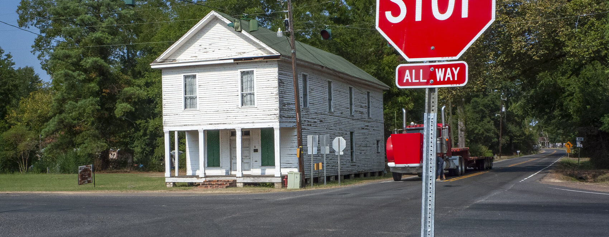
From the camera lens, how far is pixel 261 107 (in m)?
26.2

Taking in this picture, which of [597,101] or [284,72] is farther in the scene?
[597,101]

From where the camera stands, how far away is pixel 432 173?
3373 mm

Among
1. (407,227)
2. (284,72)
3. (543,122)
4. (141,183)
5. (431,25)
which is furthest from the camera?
(543,122)

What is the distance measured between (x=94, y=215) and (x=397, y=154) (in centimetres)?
1395

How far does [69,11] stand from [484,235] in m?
47.6

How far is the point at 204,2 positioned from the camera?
4928 cm

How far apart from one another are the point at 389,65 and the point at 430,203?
41.6 metres

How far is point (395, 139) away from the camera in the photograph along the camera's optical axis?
74.2 ft

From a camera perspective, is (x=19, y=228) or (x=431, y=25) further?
(x=19, y=228)

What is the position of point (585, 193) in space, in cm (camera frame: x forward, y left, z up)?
(1842, -938, -248)

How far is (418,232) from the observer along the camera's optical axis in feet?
31.3

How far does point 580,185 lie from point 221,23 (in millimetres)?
17873

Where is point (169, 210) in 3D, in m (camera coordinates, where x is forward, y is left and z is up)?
(14.25, 3.47, -2.36)

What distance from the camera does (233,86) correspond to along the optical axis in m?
26.8

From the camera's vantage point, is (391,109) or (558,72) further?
(391,109)

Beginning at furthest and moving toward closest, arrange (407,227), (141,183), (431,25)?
(141,183) → (407,227) → (431,25)

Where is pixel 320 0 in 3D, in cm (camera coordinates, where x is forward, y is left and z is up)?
(4919, -142, 1046)

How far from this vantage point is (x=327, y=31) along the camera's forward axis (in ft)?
79.4

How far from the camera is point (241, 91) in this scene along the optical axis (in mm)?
26641

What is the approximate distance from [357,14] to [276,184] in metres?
26.7

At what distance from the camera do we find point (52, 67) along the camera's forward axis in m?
51.6

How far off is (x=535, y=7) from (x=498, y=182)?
10.00m
